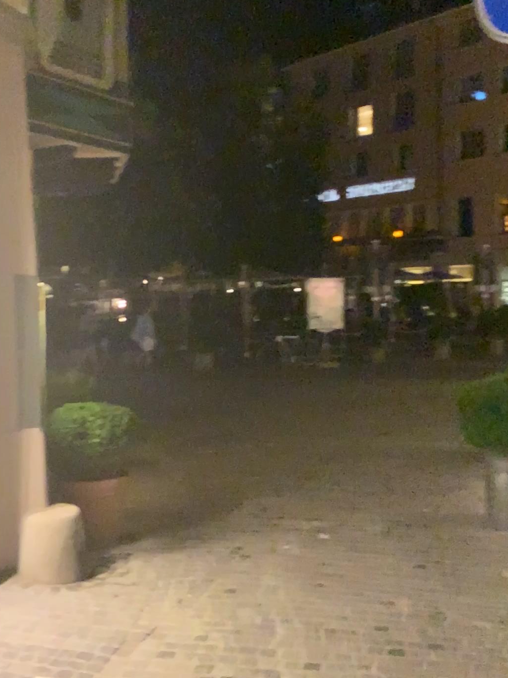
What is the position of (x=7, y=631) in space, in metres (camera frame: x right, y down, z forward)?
(-1.26, 1.49, 4.04)

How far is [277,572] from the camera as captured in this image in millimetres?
4911

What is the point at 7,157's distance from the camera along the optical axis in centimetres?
465

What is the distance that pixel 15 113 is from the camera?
4654 millimetres

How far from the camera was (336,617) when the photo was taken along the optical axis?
14.0 ft

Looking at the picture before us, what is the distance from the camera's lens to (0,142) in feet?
15.1

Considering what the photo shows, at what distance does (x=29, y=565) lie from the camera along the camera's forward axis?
472 centimetres

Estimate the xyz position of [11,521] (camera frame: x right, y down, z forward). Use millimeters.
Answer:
(-1516, 1132, 4898)

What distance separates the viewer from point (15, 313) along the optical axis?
4.87 m

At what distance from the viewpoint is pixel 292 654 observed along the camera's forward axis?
3.83 metres

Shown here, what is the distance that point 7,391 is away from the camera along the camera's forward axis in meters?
4.84

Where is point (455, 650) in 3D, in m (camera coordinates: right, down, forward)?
(0.95, 1.47, 3.85)

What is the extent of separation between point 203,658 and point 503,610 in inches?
64.6
